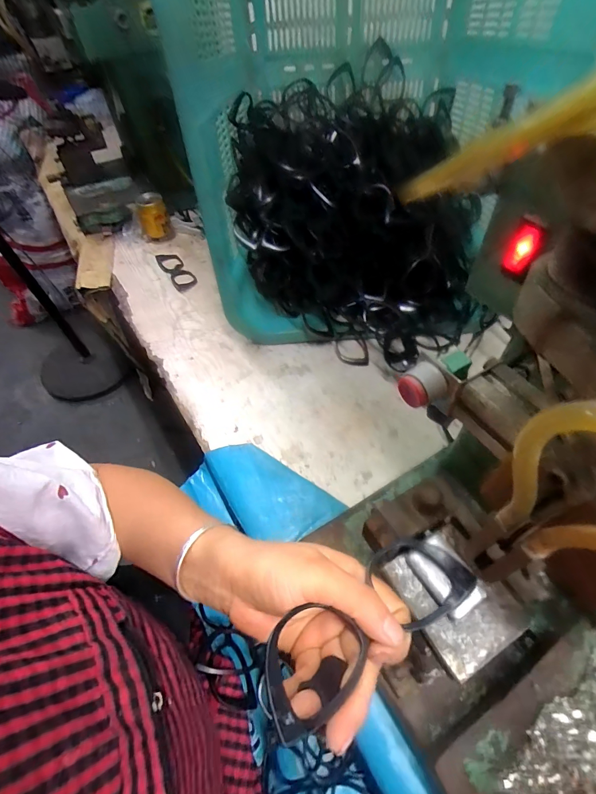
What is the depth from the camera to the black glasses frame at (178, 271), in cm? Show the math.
Opposite edges: (162, 254), (189, 290)
Physical span parallel to the image plane ≈ 10.4 cm
Apparent span = √((189 − 162)² + (290 − 254)²) = 45 px
Focal length ≈ 370 px
Distance from the camera = focal length × physical span / apparent span = 370 × 10.4 / 45 = 85.5 cm
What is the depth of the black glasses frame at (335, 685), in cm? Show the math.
Opposite edges: (276, 730), (464, 561)
Physical span parallel to the image plane ≈ 15.3 cm
Apparent span = √((464 − 276)² + (730 − 561)²) = 253 px
Distance from the camera = focal length × physical span / apparent span = 370 × 15.3 / 253 = 22.4 cm
